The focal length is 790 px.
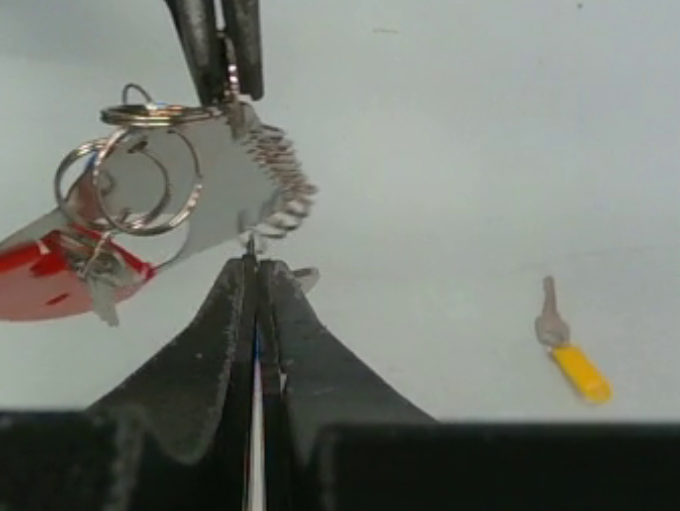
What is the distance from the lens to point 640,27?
0.736 metres

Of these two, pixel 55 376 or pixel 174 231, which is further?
pixel 55 376

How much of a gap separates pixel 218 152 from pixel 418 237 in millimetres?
389

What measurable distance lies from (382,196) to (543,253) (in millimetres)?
128

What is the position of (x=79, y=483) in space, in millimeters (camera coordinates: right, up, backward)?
(-11, -10, -33)

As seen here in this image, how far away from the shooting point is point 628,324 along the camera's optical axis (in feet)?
1.931

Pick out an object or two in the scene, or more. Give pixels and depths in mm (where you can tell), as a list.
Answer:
- key blade (224, 182): 162 mm
- rings (124, 178)

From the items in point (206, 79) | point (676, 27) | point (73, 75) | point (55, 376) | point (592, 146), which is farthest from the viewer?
point (676, 27)

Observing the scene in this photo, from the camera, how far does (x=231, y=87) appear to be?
0.154 meters

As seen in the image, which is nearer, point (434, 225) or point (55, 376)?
point (55, 376)

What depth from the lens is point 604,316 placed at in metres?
0.581

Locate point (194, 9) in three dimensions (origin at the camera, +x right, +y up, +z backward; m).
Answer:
(-0.028, 0.047, -0.145)

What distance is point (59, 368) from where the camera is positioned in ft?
1.338

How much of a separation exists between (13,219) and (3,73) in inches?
3.83

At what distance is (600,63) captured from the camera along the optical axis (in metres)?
0.691

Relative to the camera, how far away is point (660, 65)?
72.6cm

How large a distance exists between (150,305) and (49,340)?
2.32 inches

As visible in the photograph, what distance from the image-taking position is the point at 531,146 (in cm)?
61.7
